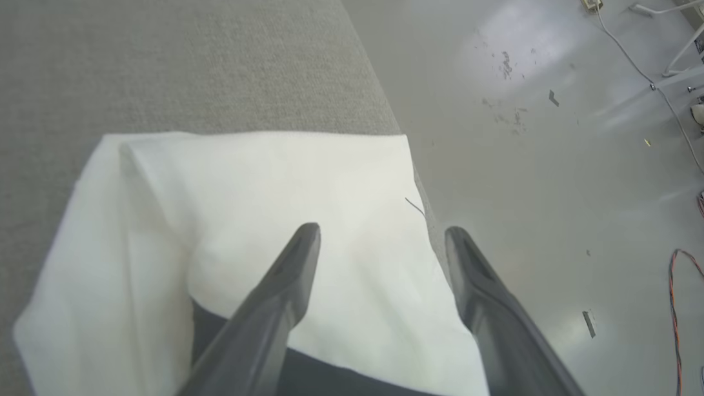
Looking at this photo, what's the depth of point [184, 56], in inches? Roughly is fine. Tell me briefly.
From the viewpoint of this photo, point [184, 56] is 7 in away.
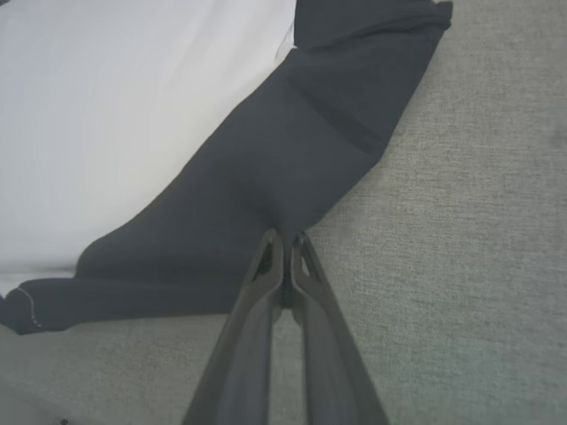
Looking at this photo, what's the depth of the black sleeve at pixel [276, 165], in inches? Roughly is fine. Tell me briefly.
From the viewpoint of this photo, the black sleeve at pixel [276, 165] is 5 in away.
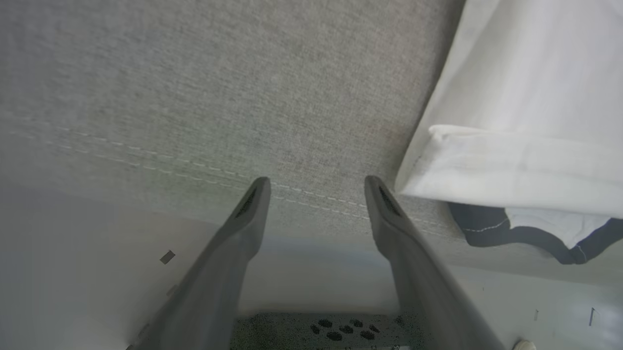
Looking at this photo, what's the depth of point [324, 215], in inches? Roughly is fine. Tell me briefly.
From the viewpoint of this photo, point [324, 215] is 5 in away.
